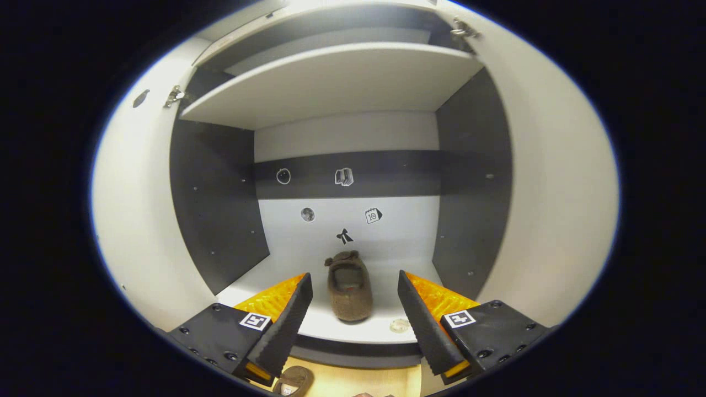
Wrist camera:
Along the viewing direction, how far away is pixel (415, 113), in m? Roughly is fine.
about 0.35 m
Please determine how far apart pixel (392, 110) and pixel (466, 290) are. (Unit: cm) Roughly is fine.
about 44 cm
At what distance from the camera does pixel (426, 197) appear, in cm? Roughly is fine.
about 40 cm
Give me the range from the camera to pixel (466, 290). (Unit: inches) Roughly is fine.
about 7 in
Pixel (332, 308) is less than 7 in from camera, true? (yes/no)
no
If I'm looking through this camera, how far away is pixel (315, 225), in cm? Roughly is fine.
about 45 cm
